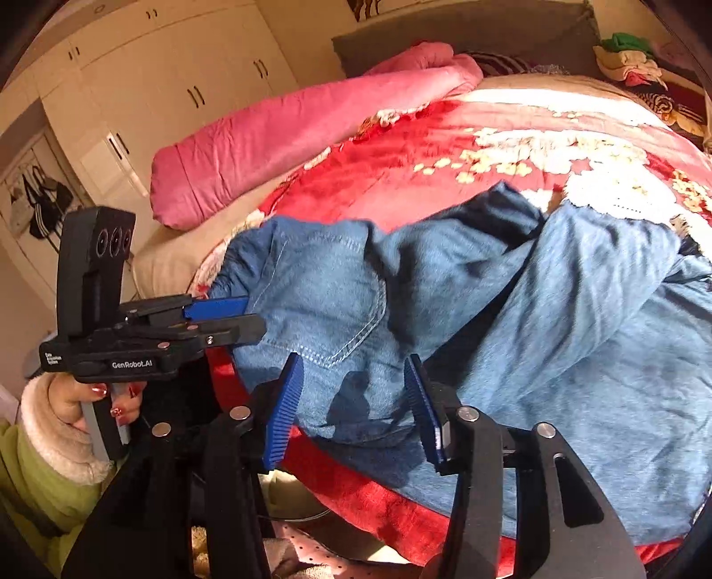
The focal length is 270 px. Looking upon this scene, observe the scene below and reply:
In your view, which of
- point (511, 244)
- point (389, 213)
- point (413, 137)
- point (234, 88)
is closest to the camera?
point (511, 244)

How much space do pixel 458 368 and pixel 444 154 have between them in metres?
0.309

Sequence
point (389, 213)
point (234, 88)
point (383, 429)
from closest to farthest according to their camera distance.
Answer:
point (383, 429)
point (389, 213)
point (234, 88)

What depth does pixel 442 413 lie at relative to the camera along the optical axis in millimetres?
77

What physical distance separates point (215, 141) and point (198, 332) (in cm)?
61.3

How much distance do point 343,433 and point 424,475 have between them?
0.053 metres

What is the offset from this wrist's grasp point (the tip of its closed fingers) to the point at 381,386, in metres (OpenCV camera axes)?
(0.015, 0.019, 0.027)

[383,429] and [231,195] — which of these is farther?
[231,195]

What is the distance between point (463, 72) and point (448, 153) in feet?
2.814

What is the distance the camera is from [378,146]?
0.407 m

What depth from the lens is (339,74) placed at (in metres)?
1.917

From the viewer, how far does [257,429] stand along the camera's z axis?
0.071 metres

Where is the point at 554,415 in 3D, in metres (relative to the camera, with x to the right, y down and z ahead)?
(0.100, 0.061, 0.098)

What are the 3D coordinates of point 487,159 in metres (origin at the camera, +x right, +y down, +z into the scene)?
(0.168, -0.168, 0.284)

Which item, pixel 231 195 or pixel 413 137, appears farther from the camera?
pixel 231 195

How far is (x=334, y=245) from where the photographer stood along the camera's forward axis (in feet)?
0.687

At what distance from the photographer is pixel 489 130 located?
356mm

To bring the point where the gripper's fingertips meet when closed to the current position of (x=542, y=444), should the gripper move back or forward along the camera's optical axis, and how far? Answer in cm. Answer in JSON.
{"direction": "back", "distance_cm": 7.4}

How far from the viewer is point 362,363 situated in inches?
6.64

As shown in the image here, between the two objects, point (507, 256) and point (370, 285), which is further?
point (370, 285)

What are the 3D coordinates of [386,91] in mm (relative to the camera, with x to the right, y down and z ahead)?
(95, -580, 625)

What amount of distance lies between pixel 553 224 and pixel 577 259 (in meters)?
0.029

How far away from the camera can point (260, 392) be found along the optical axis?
0.088 metres

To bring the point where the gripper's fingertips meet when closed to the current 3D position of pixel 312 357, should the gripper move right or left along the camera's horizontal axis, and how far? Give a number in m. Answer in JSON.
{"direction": "left", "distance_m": 0.029}

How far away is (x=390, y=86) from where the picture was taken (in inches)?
24.82

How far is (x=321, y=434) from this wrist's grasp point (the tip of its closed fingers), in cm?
5.6

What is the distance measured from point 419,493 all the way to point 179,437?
116mm
